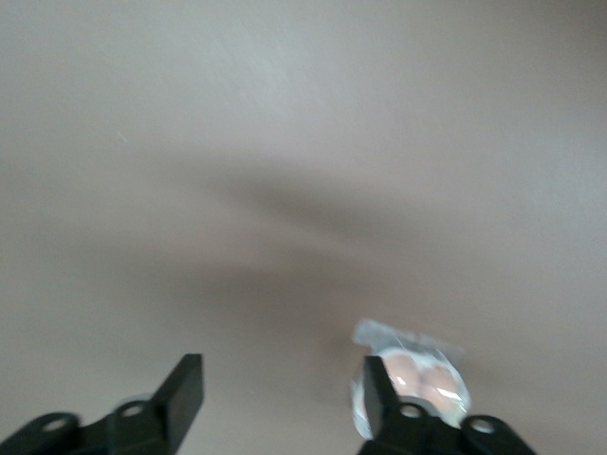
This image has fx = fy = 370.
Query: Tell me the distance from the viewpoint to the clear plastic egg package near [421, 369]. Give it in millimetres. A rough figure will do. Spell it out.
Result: four hundred two millimetres
